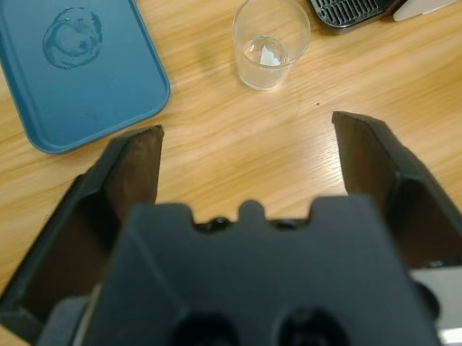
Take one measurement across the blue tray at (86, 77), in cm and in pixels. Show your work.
Actual size: about 17.4 cm
Opposite edges: (4, 73), (140, 16)
Apparent size = sqrt((140 - 4)^2 + (73 - 16)^2) = 147 px
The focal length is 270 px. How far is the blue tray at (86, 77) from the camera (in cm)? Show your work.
Distance = focal length * actual size / apparent size = 270 * 17.4 / 147 = 32.0 cm
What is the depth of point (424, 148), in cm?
32.4
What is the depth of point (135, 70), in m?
0.321
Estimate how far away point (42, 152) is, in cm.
31.3
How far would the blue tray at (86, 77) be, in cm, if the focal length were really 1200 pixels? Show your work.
Distance = focal length * actual size / apparent size = 1200 * 17.4 / 147 = 142.0 cm
